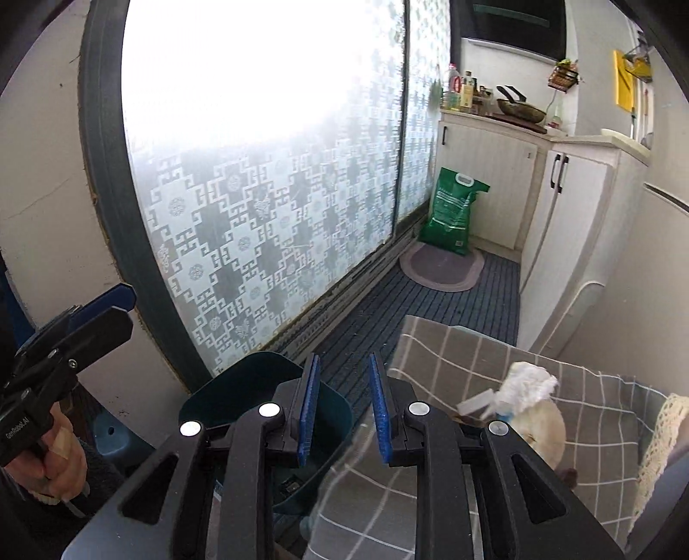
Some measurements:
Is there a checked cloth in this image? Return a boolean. true
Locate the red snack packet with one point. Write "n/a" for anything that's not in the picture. n/a
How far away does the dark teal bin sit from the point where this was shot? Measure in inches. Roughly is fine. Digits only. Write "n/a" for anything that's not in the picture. 18
